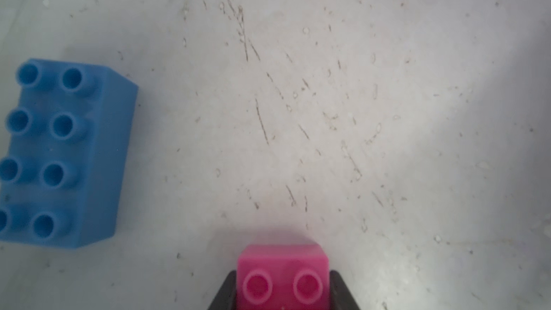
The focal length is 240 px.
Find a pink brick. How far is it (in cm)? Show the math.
Position in the image: (282, 273)
Endpoints: (236, 278), (328, 278)
Span in the image = 328 − 236 = 92 px
True span ≈ 3.2 cm
Distance = focal length × true span ÷ span in the image = 240 × 3.2 ÷ 92 = 8.3 cm
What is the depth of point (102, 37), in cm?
11.0
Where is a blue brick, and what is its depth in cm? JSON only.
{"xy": [59, 173], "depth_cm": 8.5}
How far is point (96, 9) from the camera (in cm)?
11.2
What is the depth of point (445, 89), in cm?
10.5
